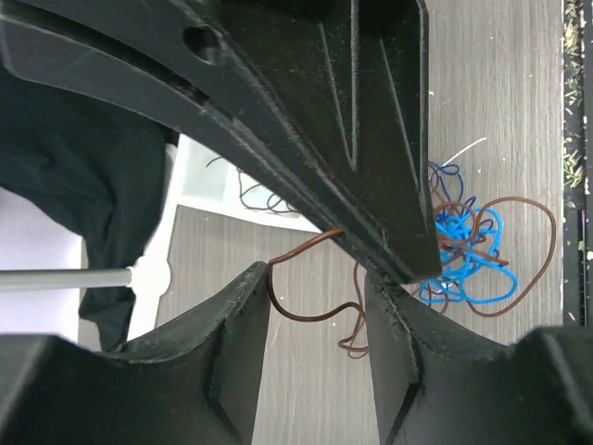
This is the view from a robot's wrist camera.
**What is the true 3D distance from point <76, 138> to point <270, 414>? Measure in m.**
Around 0.420 meters

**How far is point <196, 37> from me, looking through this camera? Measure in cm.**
Around 8.5 centimeters

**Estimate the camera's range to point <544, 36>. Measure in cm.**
Around 33.7 centimeters

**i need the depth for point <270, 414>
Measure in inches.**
Around 18.7 inches

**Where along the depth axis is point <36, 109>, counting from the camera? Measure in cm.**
Around 46.8 centimeters

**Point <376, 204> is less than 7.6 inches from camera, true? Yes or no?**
Yes

